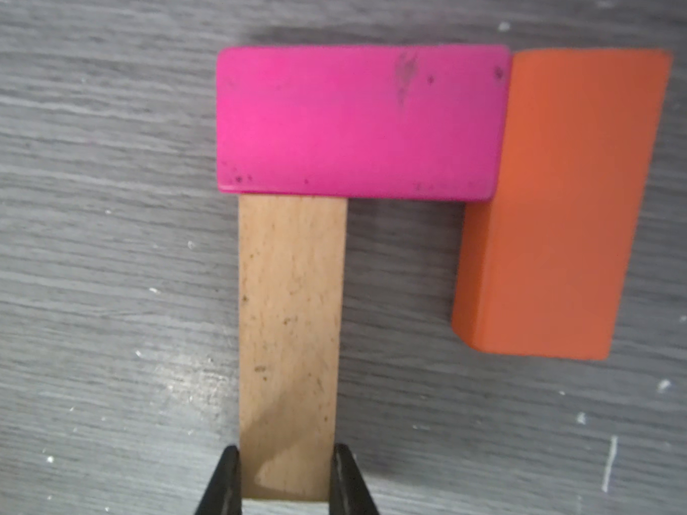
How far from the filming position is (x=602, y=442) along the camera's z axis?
106mm

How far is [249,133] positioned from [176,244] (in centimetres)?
3.9

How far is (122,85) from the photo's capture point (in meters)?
0.081

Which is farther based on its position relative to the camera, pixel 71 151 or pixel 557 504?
pixel 557 504

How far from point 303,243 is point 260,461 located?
0.050 meters

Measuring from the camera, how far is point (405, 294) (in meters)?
0.095

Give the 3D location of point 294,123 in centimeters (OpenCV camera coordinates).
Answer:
(-1.1, -2.6, 7.0)

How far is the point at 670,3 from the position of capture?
8.9cm

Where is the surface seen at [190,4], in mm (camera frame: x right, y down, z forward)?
(-38, -58, 80)

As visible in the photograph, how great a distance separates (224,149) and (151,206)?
0.108 ft

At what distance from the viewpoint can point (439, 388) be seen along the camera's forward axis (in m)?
0.100

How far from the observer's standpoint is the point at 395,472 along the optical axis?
4.08 inches

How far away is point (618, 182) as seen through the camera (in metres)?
0.078

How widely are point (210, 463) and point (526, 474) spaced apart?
0.094 metres

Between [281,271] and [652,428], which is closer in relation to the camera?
[281,271]

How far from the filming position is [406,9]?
8.4cm
